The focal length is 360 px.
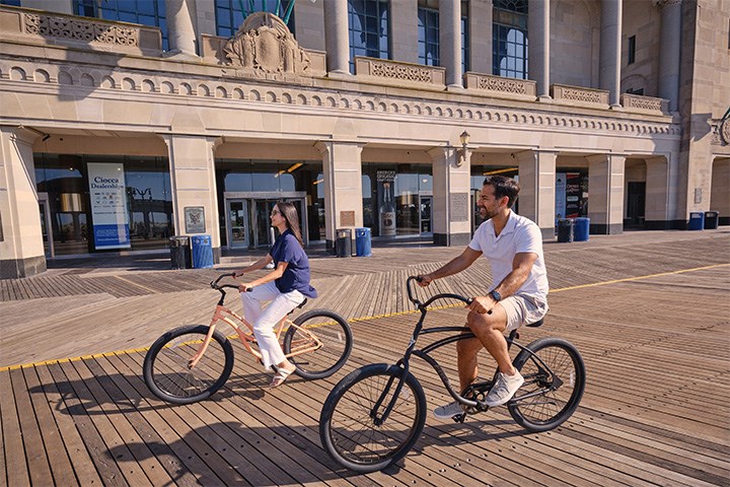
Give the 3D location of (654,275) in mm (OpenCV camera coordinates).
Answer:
(7498, 827, 9422)

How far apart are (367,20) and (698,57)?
2017cm

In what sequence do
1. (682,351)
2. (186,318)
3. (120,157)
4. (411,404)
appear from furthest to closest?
(120,157) → (186,318) → (682,351) → (411,404)

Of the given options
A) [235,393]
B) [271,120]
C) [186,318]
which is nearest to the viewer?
[235,393]

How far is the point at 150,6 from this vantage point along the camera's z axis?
15.5 m

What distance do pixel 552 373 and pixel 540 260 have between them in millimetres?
942

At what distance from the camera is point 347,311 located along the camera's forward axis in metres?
6.68

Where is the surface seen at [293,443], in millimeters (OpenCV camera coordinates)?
(-565, 1583, 2875)

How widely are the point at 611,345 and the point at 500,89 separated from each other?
52.5ft

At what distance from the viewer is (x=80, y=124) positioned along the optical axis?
36.7ft

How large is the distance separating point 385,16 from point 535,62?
8.11 metres

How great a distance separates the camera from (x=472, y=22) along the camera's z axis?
68.0 feet

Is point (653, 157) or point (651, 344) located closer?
point (651, 344)

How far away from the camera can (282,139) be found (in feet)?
45.9

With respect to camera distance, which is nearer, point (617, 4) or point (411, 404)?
point (411, 404)

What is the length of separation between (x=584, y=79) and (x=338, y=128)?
19.4 metres

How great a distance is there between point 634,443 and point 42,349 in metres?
6.79

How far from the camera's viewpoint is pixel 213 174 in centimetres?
1316

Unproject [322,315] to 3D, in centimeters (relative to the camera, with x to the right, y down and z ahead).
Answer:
(-48, 82, 415)

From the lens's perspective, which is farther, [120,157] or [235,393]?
[120,157]

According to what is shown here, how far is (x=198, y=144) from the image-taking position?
12.6 meters

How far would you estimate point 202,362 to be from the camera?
434cm

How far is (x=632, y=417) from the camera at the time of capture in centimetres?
310
